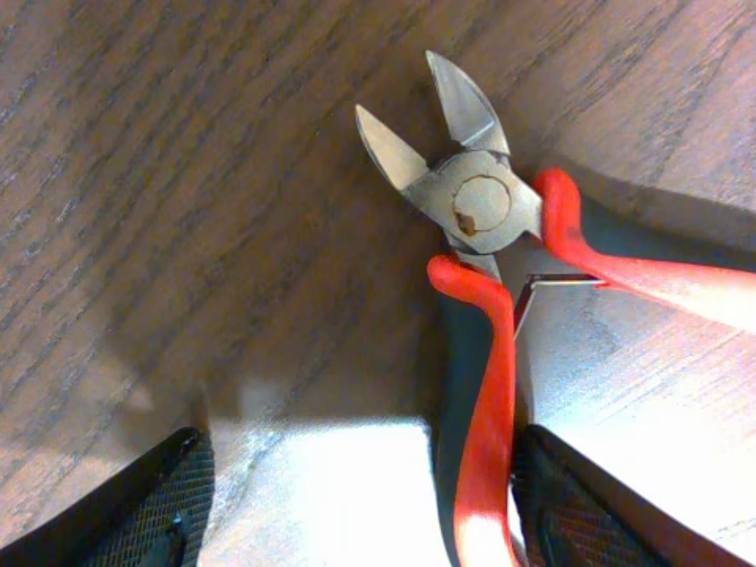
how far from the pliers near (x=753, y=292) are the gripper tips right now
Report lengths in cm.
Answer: 7.1cm
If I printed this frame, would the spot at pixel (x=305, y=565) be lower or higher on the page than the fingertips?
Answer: lower
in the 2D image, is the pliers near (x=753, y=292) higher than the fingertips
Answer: yes
